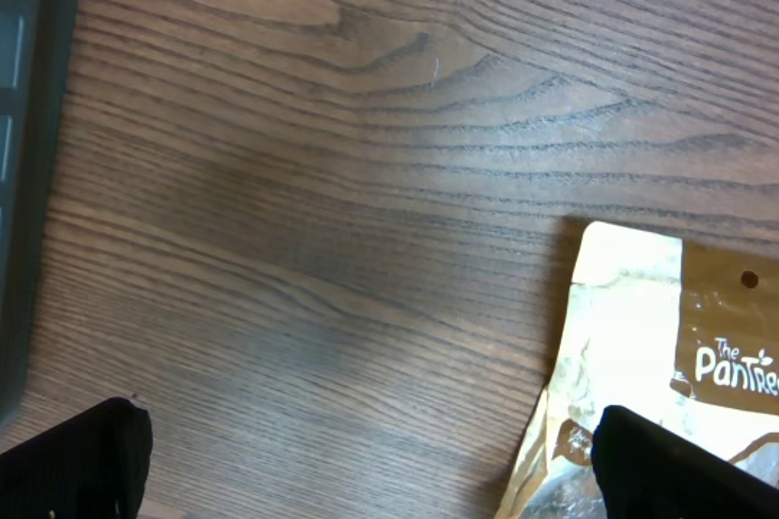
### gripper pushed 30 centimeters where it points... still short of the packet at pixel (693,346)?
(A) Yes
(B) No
B

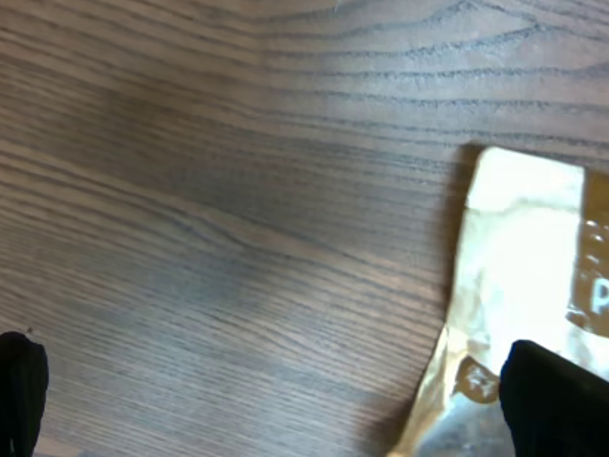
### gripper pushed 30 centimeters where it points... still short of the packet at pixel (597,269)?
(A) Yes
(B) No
B

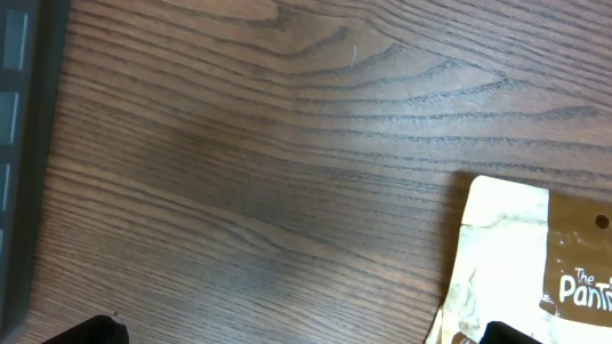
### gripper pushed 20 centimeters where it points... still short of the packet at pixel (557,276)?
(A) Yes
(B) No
B

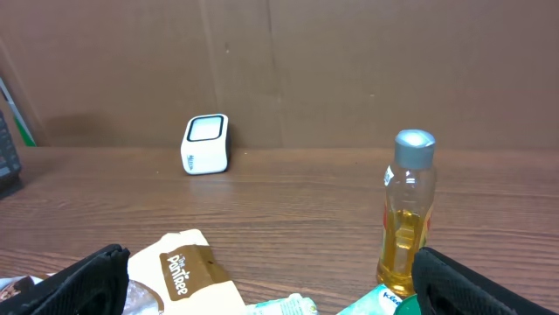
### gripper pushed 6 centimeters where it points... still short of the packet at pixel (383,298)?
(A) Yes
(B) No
A

